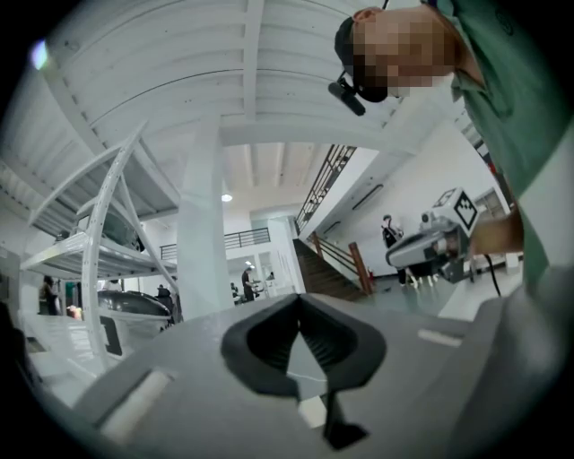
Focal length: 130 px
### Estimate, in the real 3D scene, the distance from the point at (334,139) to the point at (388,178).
2.39 m

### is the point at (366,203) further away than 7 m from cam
nope

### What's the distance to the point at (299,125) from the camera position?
1.24 m

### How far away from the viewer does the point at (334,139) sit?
1.50 m

